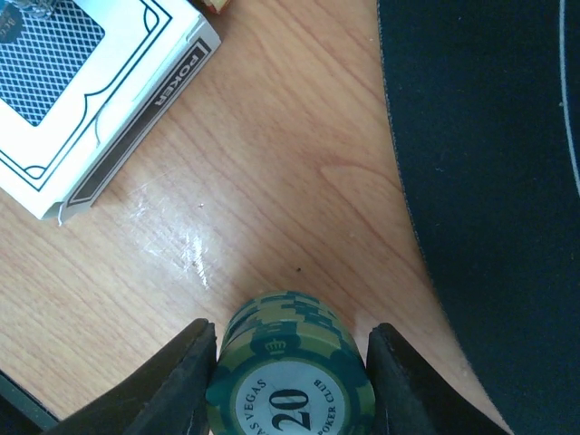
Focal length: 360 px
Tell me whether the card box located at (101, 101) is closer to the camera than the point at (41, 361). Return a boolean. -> true
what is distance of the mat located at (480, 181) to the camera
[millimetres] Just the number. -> 99
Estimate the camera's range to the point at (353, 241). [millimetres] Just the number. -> 106
